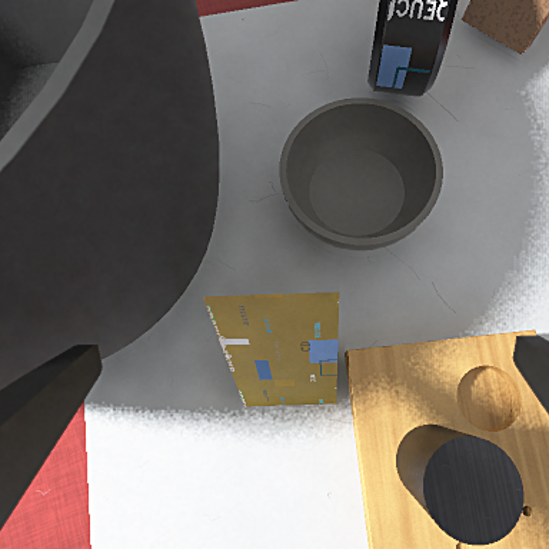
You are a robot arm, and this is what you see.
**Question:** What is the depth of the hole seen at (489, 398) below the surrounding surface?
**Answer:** approximately 0.01 m

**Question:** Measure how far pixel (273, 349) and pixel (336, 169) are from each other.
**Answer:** approximately 0.12 m

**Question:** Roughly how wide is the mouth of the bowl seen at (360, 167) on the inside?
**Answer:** approximately 0.08 m

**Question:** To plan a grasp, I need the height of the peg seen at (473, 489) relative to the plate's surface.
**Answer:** approximately 0.05 m

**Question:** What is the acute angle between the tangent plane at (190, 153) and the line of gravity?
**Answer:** approximately 5 degrees

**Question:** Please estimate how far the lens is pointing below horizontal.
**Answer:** approximately 74 degrees

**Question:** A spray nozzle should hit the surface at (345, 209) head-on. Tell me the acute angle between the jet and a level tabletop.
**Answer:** approximately 90 degrees

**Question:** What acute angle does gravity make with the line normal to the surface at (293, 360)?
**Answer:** approximately 65 degrees

